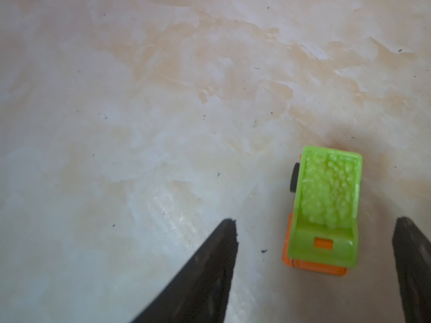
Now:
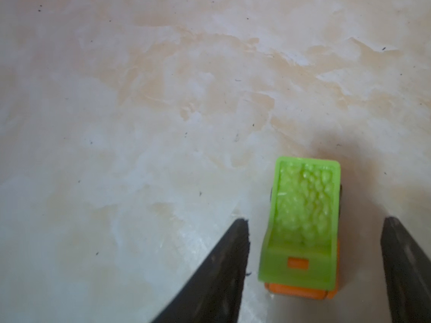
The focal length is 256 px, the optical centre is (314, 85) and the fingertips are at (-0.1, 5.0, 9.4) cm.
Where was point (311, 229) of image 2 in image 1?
[334, 214]
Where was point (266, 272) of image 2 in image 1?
[295, 250]
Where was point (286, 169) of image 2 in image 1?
[312, 158]
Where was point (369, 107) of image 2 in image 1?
[383, 105]
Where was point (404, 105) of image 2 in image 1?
[416, 105]
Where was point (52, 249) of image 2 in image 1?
[65, 219]
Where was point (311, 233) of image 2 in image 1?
[334, 217]
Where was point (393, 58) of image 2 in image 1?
[408, 60]
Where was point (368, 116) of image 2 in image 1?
[382, 113]
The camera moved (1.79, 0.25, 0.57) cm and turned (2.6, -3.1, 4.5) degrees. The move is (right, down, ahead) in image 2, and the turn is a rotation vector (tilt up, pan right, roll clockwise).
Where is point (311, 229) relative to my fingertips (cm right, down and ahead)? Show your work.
In image 1: (334, 214)
Lens distortion: small
With the camera's turn undone = (334, 214) rotated by (-2.6, 3.1, -4.5) degrees = (360, 227)
Shift in x = 360 - 311 = 49 px
Pixels from centre = 360 - 314 = 46 px
Depth = (focal length * move right - pixels from centre * move ahead) / shift = (256 * 1.79 - 46 * 0.57) / 49 = (458.24 - 26.22) / 49 = 432.02 / 49 = 8.8 cm
Right of the camera ≈ -0.1 cm
Down from the camera ≈ 4.7 cm
Offset = (right, down, depth) - fingertips = (-0.1, 4.7, 8.8) - (-0.1, 5.0, 9.4) = (0.0, -0.3, -0.6) cm
Would closing now pinch that exact spot? yes
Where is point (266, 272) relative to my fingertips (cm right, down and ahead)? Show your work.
In image 1: (295, 250)
Lens distortion: small
With the camera's turn undone = (295, 250) rotated by (-2.6, 3.1, -4.5) degrees = (322, 267)
Shift in x = 322 - 266 = 56 px
Pixels from centre = 322 - 314 = 8 px
Depth = (focal length * move right - pixels from centre * move ahead) / shift = (256 * 1.79 - 8 * 0.57) / 56 = (458.24 - 4.56) / 56 = 453.68 / 56 = 8.1 cm
Right of the camera ≈ -1.5 cm
Down from the camera ≈ 5.6 cm
Offset = (right, down, depth) - fingertips = (-1.5, 5.6, 8.1) - (-0.1, 5.0, 9.4) = (-1.4, 0.6, -1.3) cm
Would closing now pinch that exact spot? yes
